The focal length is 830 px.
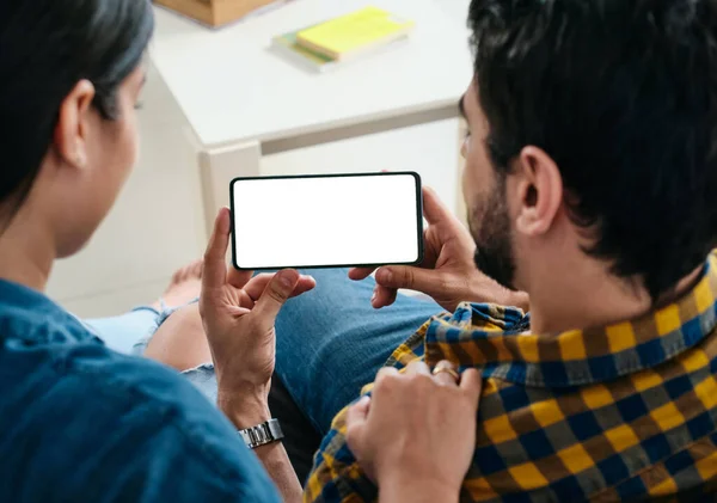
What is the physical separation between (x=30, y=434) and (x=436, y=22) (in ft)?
3.38

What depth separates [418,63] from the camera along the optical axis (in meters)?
1.24

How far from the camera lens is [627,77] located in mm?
572

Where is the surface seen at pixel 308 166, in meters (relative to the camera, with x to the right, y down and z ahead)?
(-0.11, -0.19, 1.81)

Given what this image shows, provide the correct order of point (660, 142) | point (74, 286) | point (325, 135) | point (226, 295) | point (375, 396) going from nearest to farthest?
point (660, 142) < point (375, 396) < point (226, 295) < point (325, 135) < point (74, 286)

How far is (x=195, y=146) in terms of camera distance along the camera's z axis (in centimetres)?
111

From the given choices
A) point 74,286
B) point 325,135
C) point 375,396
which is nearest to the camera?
point 375,396

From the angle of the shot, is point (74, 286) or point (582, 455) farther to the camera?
point (74, 286)

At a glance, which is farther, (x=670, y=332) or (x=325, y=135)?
(x=325, y=135)

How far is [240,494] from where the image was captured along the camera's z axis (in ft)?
1.65

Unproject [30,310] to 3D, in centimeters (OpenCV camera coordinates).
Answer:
(-22, 4, 55)

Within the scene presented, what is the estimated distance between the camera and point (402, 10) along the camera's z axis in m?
1.37

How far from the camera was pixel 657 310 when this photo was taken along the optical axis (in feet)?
2.11

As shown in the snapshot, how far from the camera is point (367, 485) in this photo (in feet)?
2.34

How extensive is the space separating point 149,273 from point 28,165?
3.94 ft

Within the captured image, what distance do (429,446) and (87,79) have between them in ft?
1.25

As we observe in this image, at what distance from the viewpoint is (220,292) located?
893 mm

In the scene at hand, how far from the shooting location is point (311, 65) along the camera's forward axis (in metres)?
1.23

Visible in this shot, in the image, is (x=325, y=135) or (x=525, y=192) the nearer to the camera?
(x=525, y=192)

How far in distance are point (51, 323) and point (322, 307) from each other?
506 mm

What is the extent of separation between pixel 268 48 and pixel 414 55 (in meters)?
0.23

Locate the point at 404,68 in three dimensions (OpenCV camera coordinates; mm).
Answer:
(69, -273, 1233)

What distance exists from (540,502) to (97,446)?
1.12 feet
